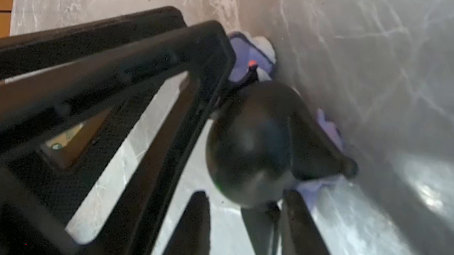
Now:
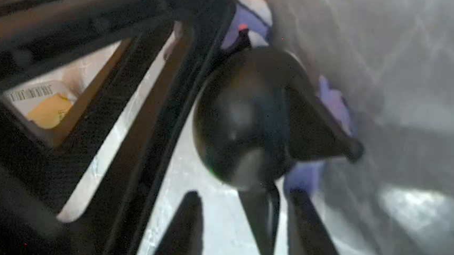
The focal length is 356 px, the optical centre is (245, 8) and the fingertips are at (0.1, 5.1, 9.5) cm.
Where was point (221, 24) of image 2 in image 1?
[222, 75]
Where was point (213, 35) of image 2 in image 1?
[215, 83]
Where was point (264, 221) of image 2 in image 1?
[264, 238]
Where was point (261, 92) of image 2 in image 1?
[267, 121]
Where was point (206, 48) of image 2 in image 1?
[209, 95]
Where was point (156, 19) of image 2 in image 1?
[169, 71]
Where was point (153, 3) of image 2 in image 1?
[167, 58]
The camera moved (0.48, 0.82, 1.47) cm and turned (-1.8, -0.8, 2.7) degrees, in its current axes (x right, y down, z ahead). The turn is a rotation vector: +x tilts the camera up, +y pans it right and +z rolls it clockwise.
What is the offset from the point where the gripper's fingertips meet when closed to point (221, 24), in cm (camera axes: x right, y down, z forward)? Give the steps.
Match in image 1: (222, 75)
Lens distortion: small, but non-square pixels can throw off triangulation
Estimated depth ≈ 9.2 cm
Right of the camera = (x - centre x) · depth / focal length = (221 - 245) · 9.2 / 356 = -0.6 cm
Down from the camera = (y - centre y) · depth / focal length = (24 - 8) · 9.2 / 356 = 0.4 cm
From the fingertips = (right, down, depth) - fingertips = (-0.6, 0.4, 9.2) - (0.1, 5.1, 9.5) = (-0.7, -4.7, -0.3) cm
Between the fingers? no
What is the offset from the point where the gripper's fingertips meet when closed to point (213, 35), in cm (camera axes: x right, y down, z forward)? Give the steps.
Match in image 1: (215, 83)
Lens distortion: small, but non-square pixels can throw off triangulation
Estimated depth ≈ 9.1 cm
Right of the camera = (x - centre x) · depth / focal length = (213 - 245) · 9.1 / 356 = -0.8 cm
Down from the camera = (y - centre y) · depth / focal length = (35 - 8) · 9.1 / 356 = 0.7 cm
From the fingertips = (right, down, depth) - fingertips = (-0.8, 0.7, 9.1) - (0.1, 5.1, 9.5) = (-0.9, -4.4, -0.4) cm
Between the fingers? no
